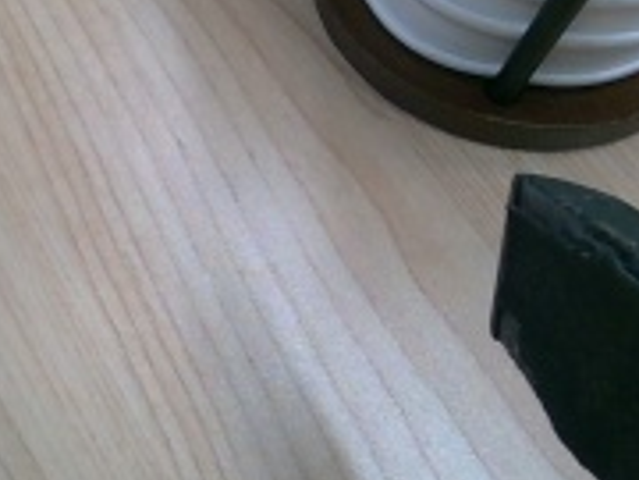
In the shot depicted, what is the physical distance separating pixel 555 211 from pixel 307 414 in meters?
0.088

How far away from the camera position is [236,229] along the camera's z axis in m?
0.181

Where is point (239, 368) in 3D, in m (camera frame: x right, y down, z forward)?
(-0.018, 0.027, 0.168)

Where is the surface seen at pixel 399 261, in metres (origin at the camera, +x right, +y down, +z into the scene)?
(0.017, 0.005, 0.183)

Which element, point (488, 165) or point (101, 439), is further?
point (488, 165)

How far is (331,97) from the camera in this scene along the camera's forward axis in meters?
0.198

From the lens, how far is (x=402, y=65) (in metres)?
0.191

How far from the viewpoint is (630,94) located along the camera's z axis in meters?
0.192

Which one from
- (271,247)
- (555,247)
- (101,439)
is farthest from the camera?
(271,247)

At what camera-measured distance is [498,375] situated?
0.175m

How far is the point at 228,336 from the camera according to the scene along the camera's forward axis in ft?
0.561

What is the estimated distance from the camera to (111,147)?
18.6cm

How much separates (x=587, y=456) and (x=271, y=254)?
0.326 ft

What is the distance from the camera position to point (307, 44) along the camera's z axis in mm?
204

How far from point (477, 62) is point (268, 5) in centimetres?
5.9

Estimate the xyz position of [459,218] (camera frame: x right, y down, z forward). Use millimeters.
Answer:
(31, -5, 188)

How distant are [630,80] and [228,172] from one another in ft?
0.313

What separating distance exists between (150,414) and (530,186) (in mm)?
98

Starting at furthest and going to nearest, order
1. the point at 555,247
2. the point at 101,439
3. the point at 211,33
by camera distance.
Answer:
1. the point at 211,33
2. the point at 101,439
3. the point at 555,247

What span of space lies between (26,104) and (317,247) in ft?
0.271

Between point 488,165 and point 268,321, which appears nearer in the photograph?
point 268,321

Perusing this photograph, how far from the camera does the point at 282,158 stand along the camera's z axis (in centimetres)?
19.0

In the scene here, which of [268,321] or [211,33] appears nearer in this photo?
[268,321]
